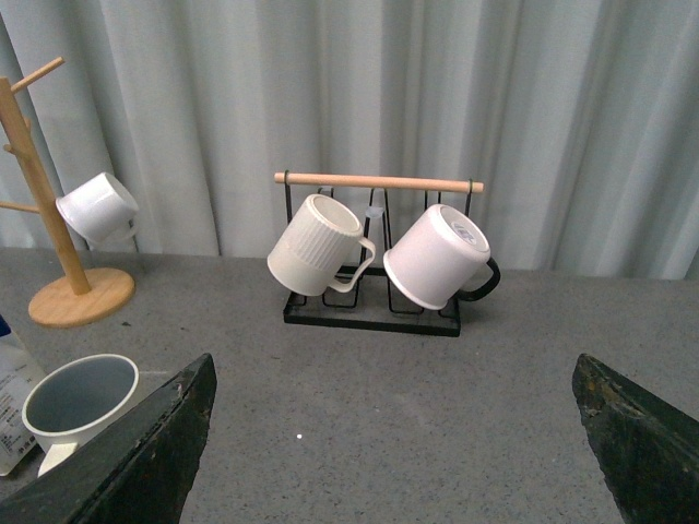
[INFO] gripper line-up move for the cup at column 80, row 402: 23.9 cm to the left and 21.5 cm down.
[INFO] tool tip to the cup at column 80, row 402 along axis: 18.4 cm.
